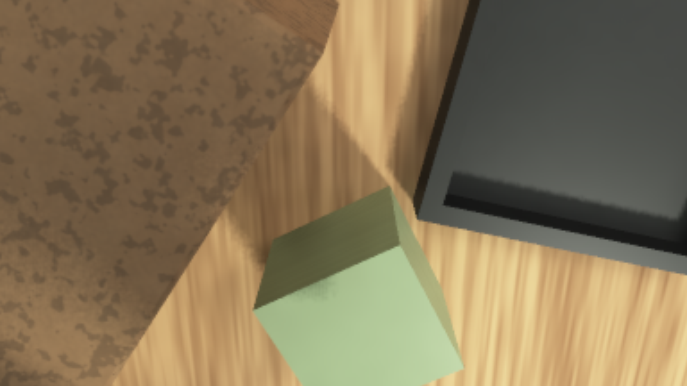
the point at [641, 347] / the tray seen at [648, 56] distance: 9.7 centimeters
the tray seen at [648, 56] camera range: 15.1 centimeters
farther from lens, the block seen at [357, 308] or the point at [45, 210]: the block seen at [357, 308]
